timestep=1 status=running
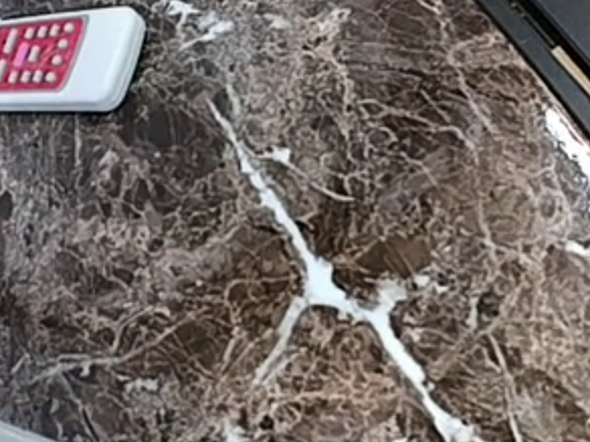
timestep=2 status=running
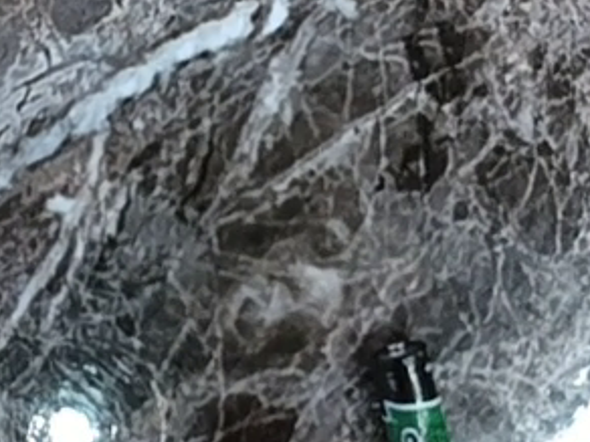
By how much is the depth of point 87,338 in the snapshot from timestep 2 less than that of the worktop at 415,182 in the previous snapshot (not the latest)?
5.4 in
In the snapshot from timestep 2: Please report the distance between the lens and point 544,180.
approx. 4.6 in
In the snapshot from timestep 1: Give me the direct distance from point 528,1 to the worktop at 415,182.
approx. 3.6 in
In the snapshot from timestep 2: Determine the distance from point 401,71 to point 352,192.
approx. 0.9 in
